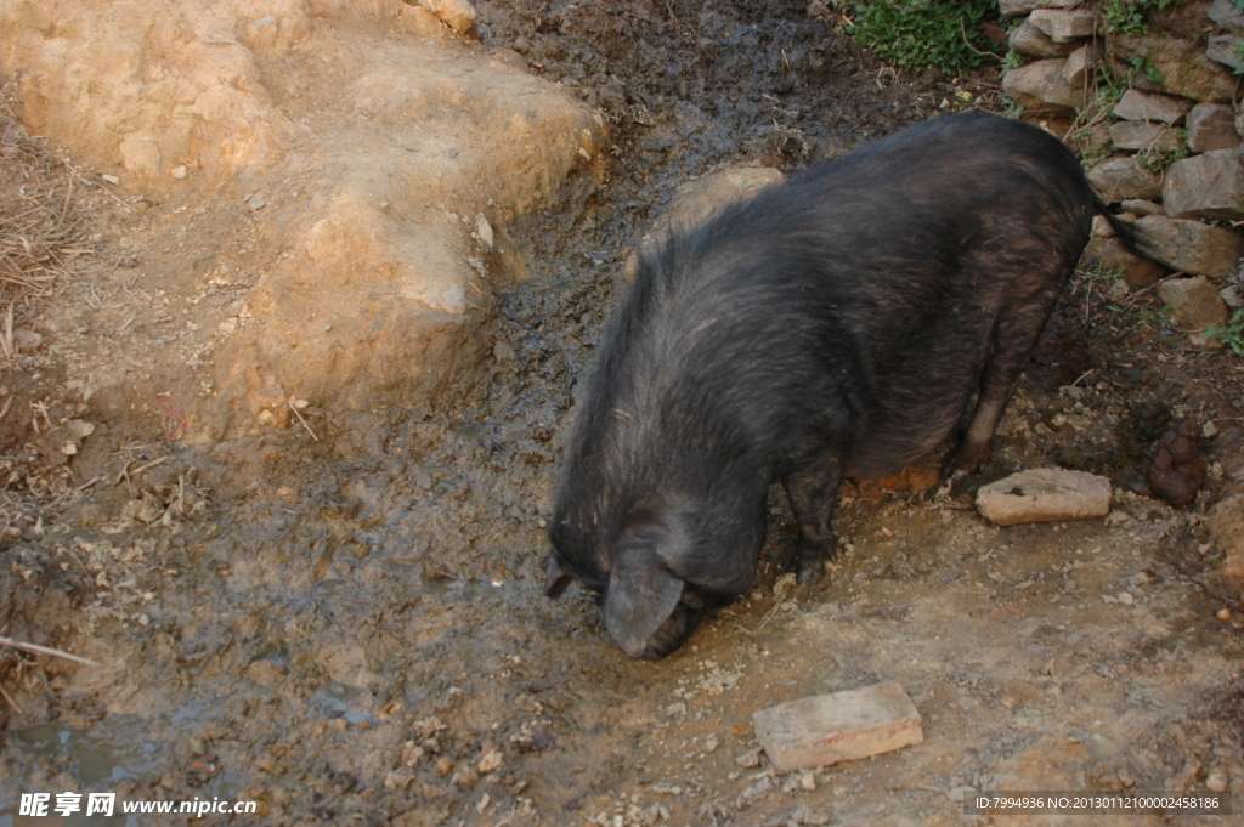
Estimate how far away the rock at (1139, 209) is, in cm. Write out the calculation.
Edge pixels: (1120, 207), (1162, 208)
Actual size ~ 21.0 cm
Size in pixels = sqrt((1162 - 1120)**2 + (208 - 207)**2) = 42 px
Focal length ~ 950 px
Distance from the camera = focal length * actual size / size in pixels = 950 * 21.0 / 42 = 475.0 cm
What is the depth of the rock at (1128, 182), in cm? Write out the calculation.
Edge pixels: (1091, 183), (1159, 175)
Actual size ~ 35.2 cm
Size in pixels = sqrt((1159 - 1091)**2 + (183 - 175)**2) = 68 px
Distance from the camera = focal length * actual size / size in pixels = 950 * 35.2 / 68 = 491.8 cm
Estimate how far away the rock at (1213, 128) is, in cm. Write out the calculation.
Edge pixels: (1186, 140), (1241, 140)
Actual size ~ 25.7 cm
Size in pixels = 1241 - 1186 = 55 px
Distance from the camera = focal length * actual size / size in pixels = 950 * 25.7 / 55 = 443.9 cm
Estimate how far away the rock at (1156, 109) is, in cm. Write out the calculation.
Edge pixels: (1118, 102), (1184, 115)
Actual size ~ 33.5 cm
Size in pixels = sqrt((1184 - 1118)**2 + (115 - 102)**2) = 67 px
Distance from the camera = focal length * actual size / size in pixels = 950 * 33.5 / 67 = 475.0 cm
